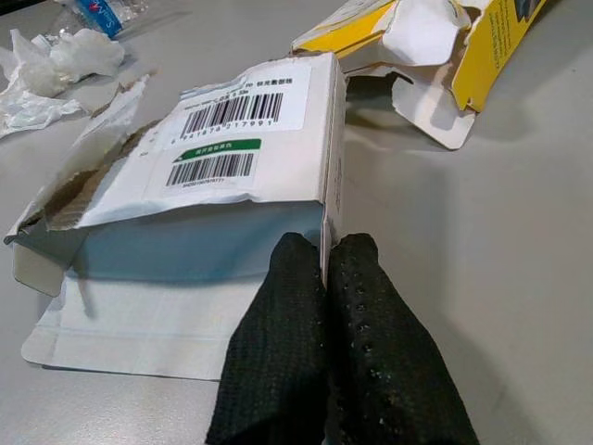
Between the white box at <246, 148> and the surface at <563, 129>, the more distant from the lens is the surface at <563, 129>.
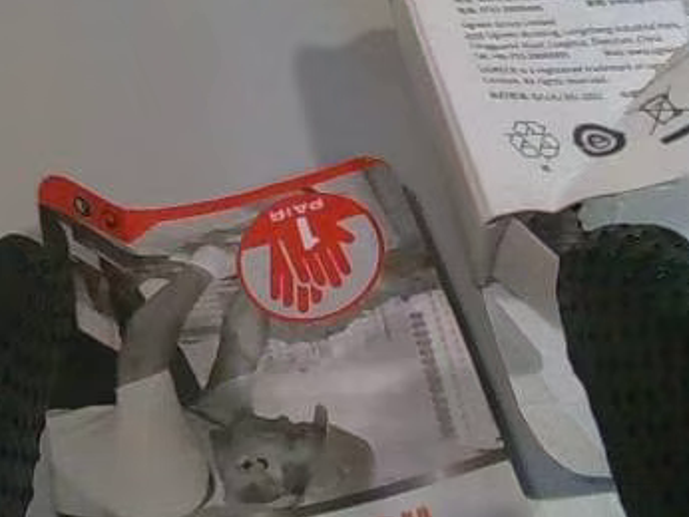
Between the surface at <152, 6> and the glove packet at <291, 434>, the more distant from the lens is the surface at <152, 6>.
